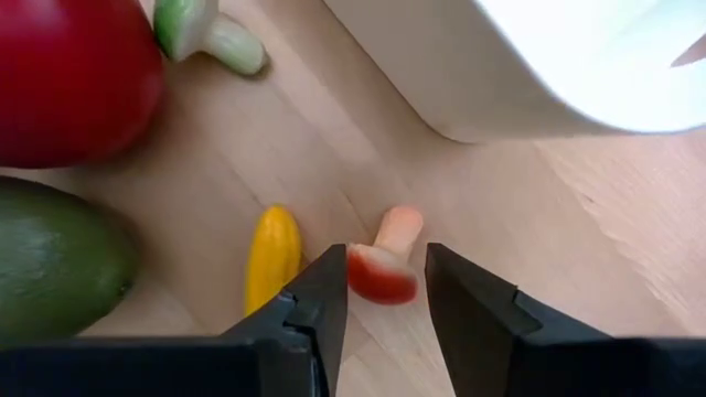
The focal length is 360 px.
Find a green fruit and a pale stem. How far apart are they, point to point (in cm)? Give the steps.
Green fruit: at (55, 265), depth ≈ 9.5 cm
Pale stem: at (399, 225), depth ≈ 13.0 cm
Gap in the image plane ≈ 9.7 cm
Depth gap = 13.0 - 9.5 = 3.5 cm
Distance = sqrt(gap in the image plane^2 + depth gap^2) = sqrt(9.7^2 + 3.5^2) = 10.3 cm
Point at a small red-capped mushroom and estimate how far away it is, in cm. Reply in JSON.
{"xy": [384, 265], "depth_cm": 11.4}
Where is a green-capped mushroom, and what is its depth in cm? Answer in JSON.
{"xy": [204, 32], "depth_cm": 11.6}
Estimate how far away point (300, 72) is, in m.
0.138
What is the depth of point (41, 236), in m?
0.095
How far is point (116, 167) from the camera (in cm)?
13.6
